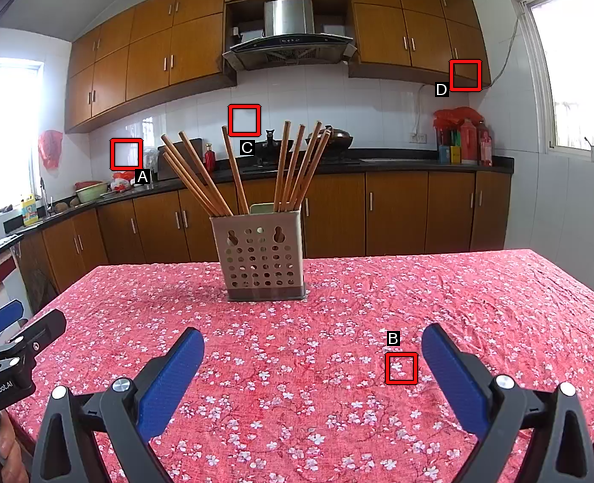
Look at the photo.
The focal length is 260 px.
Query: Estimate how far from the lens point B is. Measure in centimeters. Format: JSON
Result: {"answer_cm": 25}
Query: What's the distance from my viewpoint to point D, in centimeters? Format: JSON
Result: {"answer_cm": 138}
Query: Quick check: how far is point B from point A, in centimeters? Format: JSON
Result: {"answer_cm": 262}
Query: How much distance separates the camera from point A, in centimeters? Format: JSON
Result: {"answer_cm": 198}
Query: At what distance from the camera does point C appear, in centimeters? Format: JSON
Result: {"answer_cm": 190}
